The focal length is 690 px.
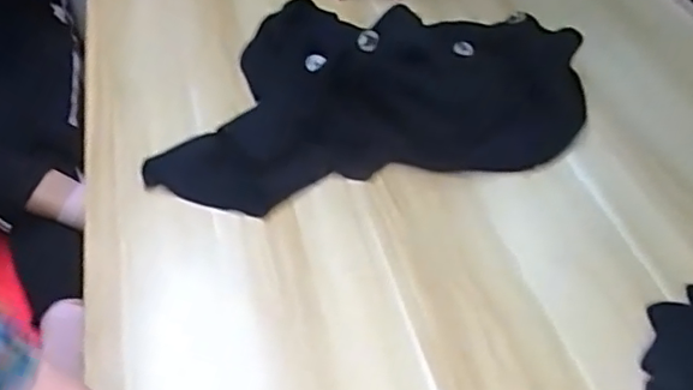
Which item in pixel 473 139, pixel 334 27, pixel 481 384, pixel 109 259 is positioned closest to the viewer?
pixel 481 384

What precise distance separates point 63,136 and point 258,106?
32.6cm

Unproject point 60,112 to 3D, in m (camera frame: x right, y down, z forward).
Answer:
(-0.420, -0.122, 0.995)

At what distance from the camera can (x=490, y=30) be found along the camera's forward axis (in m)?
1.004

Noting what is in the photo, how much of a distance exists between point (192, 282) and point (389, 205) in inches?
9.44

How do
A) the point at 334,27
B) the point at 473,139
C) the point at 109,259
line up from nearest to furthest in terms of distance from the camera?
1. the point at 109,259
2. the point at 473,139
3. the point at 334,27

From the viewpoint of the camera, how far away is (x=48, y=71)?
1007 millimetres

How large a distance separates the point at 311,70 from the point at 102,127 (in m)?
0.272

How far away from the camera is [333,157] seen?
81.1 cm

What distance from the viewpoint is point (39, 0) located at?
1034mm

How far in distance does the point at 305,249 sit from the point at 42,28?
2.013 ft

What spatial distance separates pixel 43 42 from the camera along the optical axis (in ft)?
3.349

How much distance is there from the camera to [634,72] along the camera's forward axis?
38.64 inches

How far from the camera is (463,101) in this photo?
0.817 m

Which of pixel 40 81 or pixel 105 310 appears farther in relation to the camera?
pixel 40 81

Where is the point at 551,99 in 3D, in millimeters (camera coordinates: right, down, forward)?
(259, -121, 883)

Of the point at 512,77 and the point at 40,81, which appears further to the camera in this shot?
the point at 40,81

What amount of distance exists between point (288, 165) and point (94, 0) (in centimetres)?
45.9

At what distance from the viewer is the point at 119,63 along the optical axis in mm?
963

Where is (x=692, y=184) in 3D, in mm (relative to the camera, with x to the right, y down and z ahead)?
(450, -14, 921)

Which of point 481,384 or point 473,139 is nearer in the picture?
point 481,384

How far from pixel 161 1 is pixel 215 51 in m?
0.144

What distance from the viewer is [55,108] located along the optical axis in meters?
0.991
